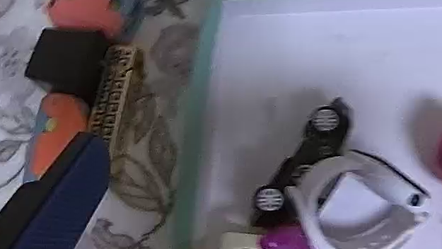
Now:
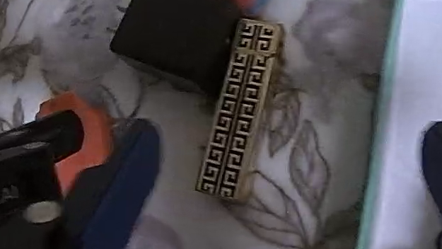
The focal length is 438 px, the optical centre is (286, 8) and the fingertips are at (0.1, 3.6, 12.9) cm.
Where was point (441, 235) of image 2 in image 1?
[257, 192]
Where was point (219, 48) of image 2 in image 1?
[95, 68]
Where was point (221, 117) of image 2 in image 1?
[95, 115]
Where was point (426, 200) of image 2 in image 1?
[244, 167]
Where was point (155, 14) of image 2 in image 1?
[52, 49]
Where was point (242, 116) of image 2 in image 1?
[109, 113]
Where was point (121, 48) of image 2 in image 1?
[32, 76]
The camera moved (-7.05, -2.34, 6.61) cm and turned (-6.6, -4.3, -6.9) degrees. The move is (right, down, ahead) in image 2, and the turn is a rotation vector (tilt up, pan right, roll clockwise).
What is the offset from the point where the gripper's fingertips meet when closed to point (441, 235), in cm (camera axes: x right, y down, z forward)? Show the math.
Match in image 1: (257, 192)
Lens distortion: too large to triangulate
Depth by eye ≈ 15.0 cm
Right of the camera ≈ 6.2 cm
Down from the camera ≈ 9.1 cm
Offset = (right, down, depth) - fingertips = (6.2, 9.1, 15.0) - (0.1, 3.6, 12.9) = (6.1, 5.5, 2.1) cm
Is that point where the fingertips would close? no
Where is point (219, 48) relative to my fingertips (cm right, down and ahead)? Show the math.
Match in image 1: (95, 68)
Lens distortion: too large to triangulate
Depth by eye ≈ 18.5 cm
Right of the camera = (x - centre x) · depth / focal length = (219 - 286) · 18.5 / 438 = -2.8 cm
Down from the camera = (y - centre y) · depth / focal length = (48 - 8) · 18.5 / 438 = 1.7 cm
Offset = (right, down, depth) - fingertips = (-2.8, 1.7, 18.5) - (0.1, 3.6, 12.9) = (-2.9, -1.9, 5.6) cm
Is that point where the fingertips would close? no
